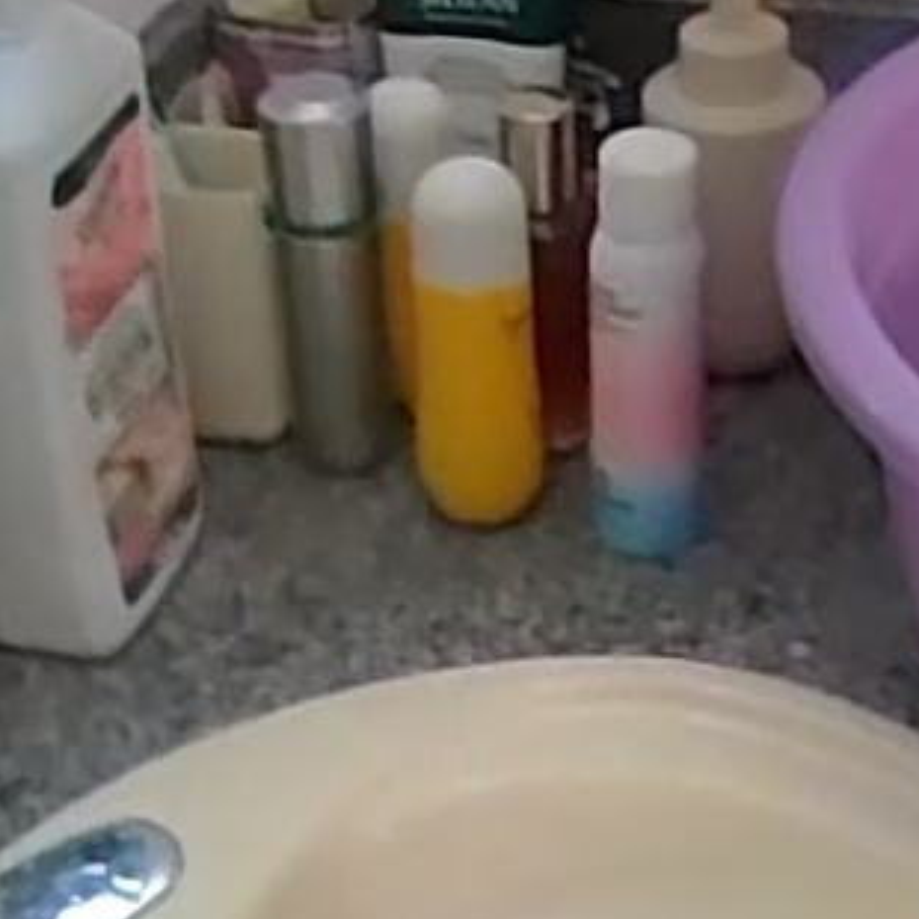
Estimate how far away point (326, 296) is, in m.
0.814
